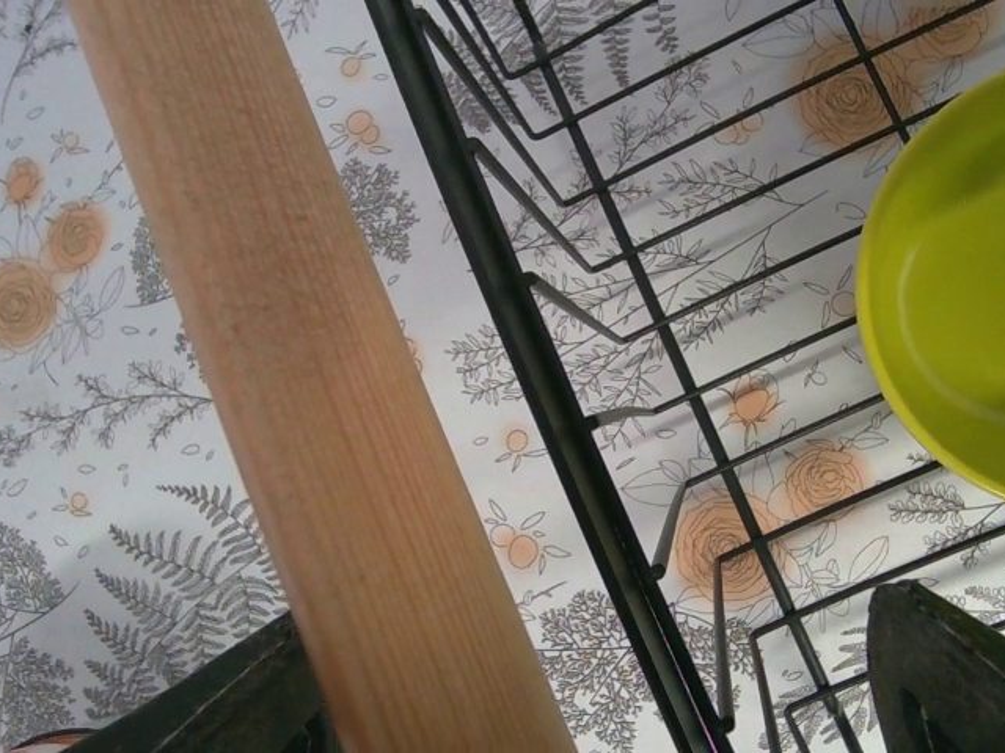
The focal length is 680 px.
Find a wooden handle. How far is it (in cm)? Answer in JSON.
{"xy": [423, 659], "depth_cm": 6.4}
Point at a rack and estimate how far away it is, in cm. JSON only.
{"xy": [511, 50], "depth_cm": 27.0}
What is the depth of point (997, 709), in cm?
6.3
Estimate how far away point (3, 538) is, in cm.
29.7
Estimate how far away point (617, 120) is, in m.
0.261
